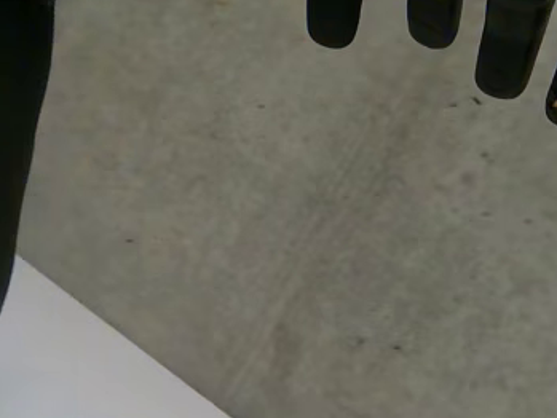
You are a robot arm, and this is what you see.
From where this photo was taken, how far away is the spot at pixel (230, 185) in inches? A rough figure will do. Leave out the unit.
29

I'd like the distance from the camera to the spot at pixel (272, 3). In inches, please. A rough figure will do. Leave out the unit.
29

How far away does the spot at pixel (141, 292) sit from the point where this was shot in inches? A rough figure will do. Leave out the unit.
30

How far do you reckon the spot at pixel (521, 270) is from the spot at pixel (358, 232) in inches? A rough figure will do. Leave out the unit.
7

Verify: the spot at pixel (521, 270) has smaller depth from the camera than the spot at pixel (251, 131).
Yes.

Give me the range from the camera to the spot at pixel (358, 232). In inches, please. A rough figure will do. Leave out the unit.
26

